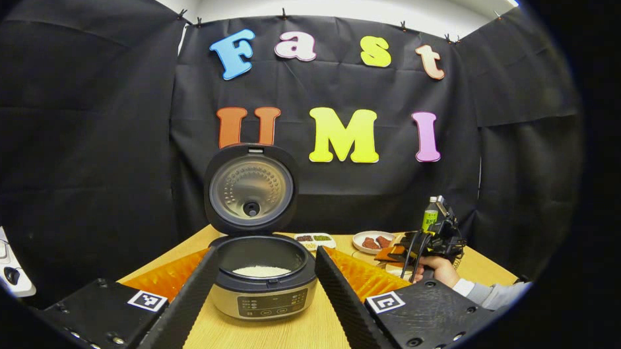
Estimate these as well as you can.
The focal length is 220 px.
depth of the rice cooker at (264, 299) That's 0.278 metres.
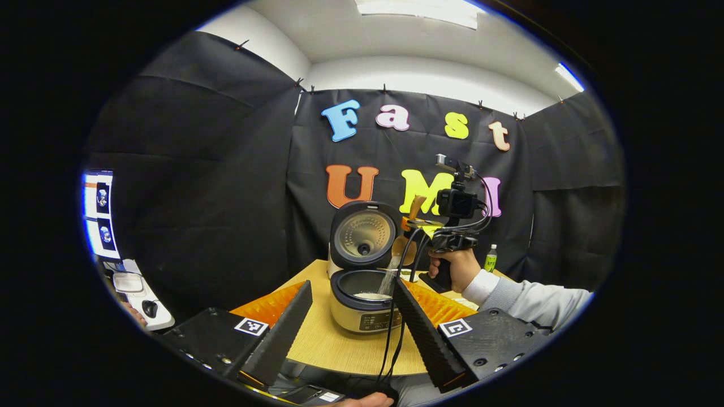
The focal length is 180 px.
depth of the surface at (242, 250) That's 0.745 metres.
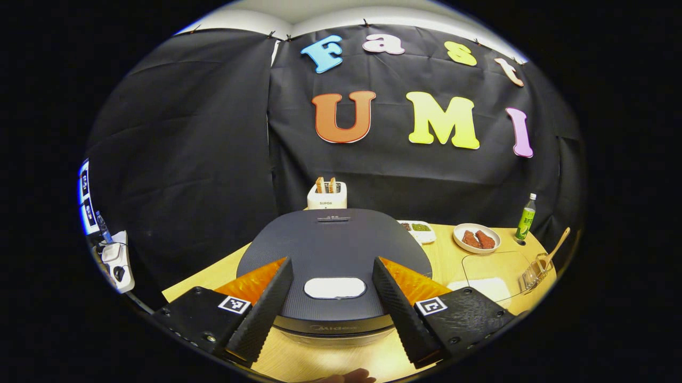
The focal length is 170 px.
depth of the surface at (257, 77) That's 0.619 metres.
